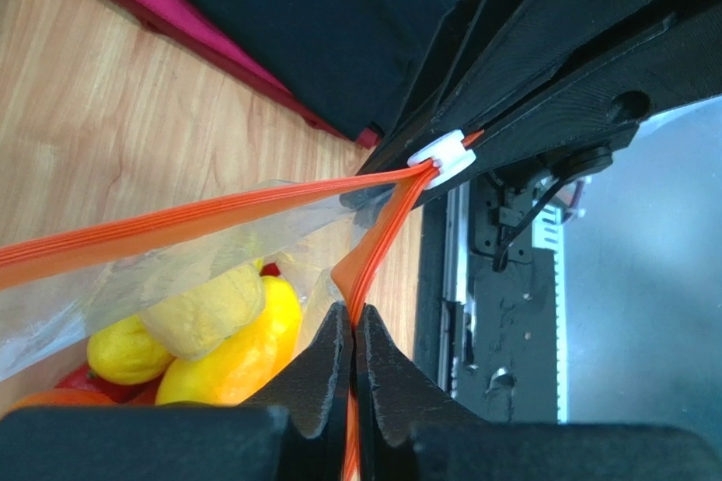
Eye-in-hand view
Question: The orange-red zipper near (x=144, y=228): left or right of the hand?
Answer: left

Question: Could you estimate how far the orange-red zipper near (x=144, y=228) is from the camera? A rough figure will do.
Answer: 0.12 m

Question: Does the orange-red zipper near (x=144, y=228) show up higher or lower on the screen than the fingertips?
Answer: higher

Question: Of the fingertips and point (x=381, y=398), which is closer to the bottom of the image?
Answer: point (x=381, y=398)

